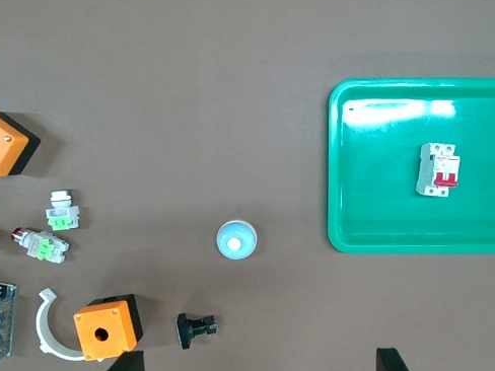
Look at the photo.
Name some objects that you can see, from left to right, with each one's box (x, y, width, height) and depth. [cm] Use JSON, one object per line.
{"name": "white curved plastic part", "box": [36, 288, 49, 73], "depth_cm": 64.9}
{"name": "orange black box", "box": [74, 294, 69, 67], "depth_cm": 59.7}
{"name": "black plastic part", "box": [87, 294, 56, 48], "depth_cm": 64.7}
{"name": "black plastic part", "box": [175, 313, 43, 37], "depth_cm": 63.8}
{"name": "blue white round button", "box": [216, 220, 42, 39], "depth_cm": 60.2}
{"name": "white circuit breaker", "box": [416, 143, 45, 55], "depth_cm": 55.4}

